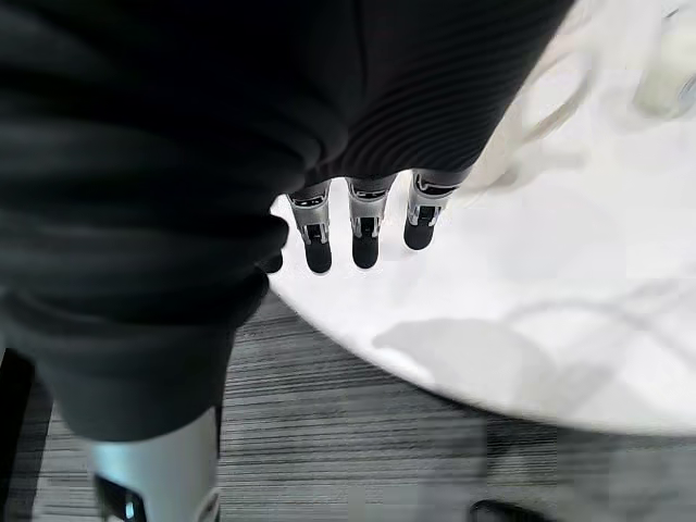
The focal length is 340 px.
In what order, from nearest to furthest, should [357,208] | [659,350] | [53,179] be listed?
[53,179], [357,208], [659,350]

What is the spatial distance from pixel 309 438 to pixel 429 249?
0.569 m

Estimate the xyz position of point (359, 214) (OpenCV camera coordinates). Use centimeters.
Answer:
(1.3, -3.0, 16.4)

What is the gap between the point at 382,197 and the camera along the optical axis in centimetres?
15.6

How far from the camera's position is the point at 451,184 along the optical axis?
0.134m

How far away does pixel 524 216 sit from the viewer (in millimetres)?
258

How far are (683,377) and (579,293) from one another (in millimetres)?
74

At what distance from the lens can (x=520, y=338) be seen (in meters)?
0.236

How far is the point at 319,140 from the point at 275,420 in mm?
745

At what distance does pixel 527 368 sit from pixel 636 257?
10.6 cm

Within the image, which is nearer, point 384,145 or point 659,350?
point 384,145

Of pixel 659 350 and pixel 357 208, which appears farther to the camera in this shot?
pixel 659 350

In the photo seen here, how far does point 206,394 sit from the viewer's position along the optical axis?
63 mm

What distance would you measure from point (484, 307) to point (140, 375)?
0.240 m

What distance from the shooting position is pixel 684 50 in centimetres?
24.6

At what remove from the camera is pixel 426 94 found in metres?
0.073

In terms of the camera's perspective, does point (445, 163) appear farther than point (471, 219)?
No

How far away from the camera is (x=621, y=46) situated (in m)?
0.262

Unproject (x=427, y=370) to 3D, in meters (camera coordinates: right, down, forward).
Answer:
(0.069, 0.066, 0.246)

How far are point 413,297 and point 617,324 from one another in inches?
5.11

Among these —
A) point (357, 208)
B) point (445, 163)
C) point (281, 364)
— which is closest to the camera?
point (445, 163)

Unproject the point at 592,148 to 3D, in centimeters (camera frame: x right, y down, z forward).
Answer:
(19.6, -9.8, 25.9)

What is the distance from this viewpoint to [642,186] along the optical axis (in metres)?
0.244
